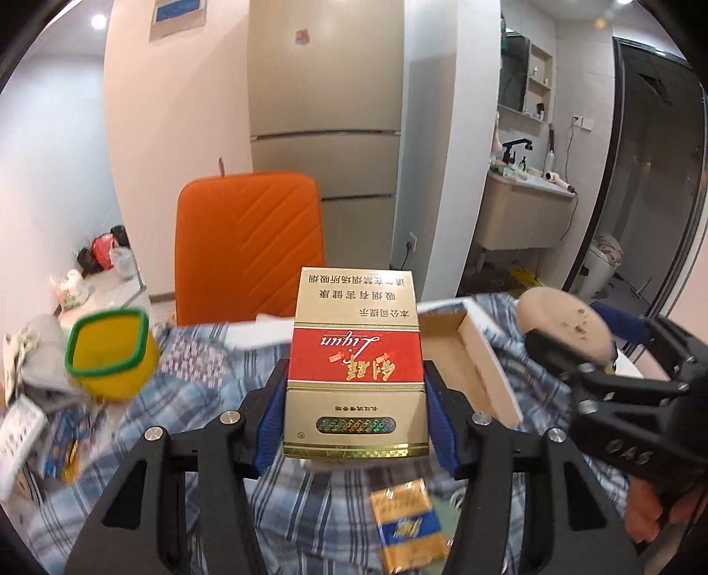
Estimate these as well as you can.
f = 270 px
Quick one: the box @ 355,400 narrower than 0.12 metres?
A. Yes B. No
A.

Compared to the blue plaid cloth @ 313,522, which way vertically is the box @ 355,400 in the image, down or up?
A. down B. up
B.

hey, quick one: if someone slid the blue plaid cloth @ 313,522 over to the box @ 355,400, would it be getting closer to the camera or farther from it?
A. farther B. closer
B.

